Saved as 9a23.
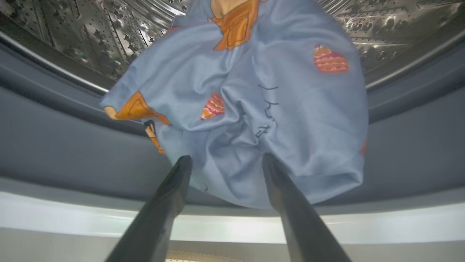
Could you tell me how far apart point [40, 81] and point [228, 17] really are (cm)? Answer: 14.7 cm
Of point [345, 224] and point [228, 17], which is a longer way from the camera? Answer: point [345, 224]
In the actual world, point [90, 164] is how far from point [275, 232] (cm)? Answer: 18.0 cm
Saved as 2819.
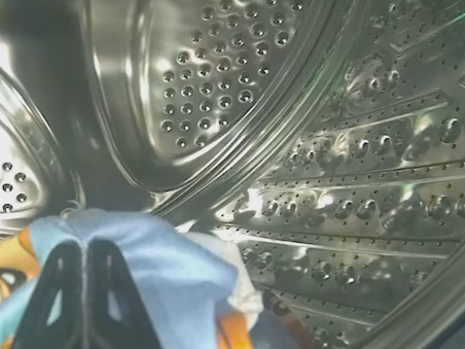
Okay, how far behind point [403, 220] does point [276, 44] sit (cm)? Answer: 9.9 cm
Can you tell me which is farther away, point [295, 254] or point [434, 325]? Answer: point [295, 254]
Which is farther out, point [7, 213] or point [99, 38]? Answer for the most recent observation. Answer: point [7, 213]
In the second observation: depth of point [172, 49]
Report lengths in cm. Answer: 39.6 cm
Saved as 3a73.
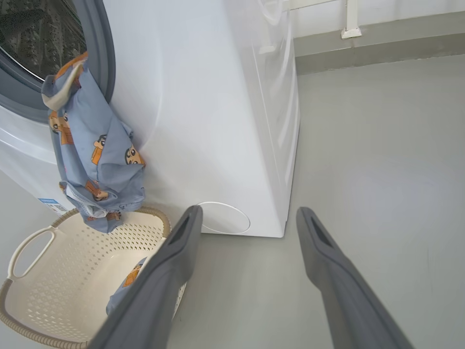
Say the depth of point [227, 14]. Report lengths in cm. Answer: 19.9 cm
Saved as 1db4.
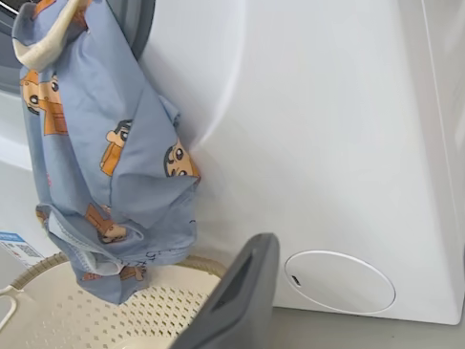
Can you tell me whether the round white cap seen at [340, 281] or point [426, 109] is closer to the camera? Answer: point [426, 109]
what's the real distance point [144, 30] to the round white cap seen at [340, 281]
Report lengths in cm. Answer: 27.6 cm
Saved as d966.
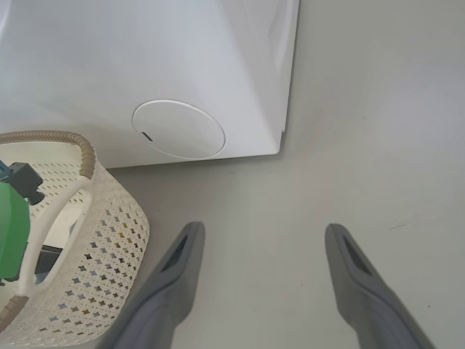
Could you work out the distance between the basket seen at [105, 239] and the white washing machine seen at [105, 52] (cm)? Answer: 18.3 cm
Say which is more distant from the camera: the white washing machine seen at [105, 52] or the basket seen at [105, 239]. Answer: the basket
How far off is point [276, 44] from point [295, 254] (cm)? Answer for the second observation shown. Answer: 16.9 cm
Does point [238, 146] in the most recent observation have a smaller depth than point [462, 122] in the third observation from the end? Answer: yes
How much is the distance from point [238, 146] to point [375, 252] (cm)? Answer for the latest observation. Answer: 19.9 cm
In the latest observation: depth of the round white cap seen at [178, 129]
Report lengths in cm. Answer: 37.0 cm
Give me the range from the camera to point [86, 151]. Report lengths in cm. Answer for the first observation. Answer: 12.3 cm
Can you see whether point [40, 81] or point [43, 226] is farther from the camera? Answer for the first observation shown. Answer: point [43, 226]
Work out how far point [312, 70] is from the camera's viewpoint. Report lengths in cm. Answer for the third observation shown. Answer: 90.2 cm
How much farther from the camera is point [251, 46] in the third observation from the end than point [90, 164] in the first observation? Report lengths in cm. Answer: 13.1 cm
